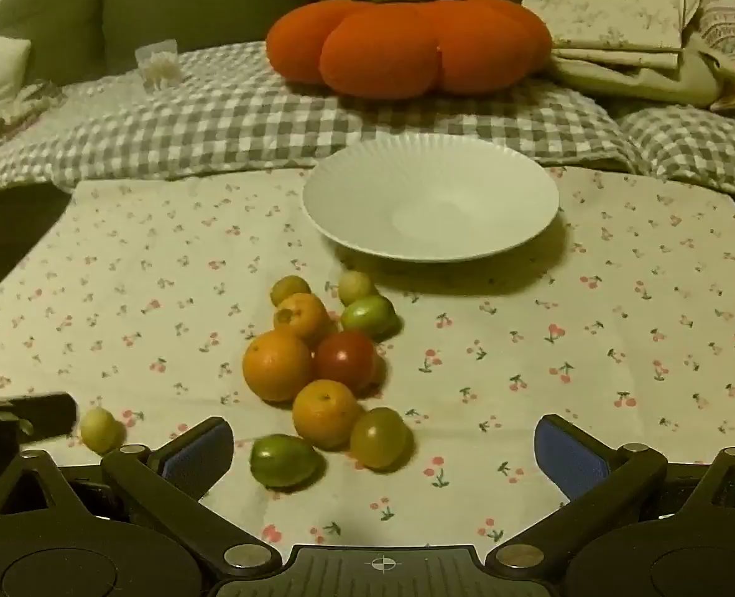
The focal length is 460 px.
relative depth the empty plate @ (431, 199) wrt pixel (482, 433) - 18 centimetres.
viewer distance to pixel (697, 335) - 27 centimetres.
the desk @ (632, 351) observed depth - 27 centimetres.
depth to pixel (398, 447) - 22 centimetres.
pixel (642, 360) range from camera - 26 centimetres.
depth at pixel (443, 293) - 32 centimetres.
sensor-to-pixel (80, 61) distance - 91 centimetres.
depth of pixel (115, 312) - 34 centimetres.
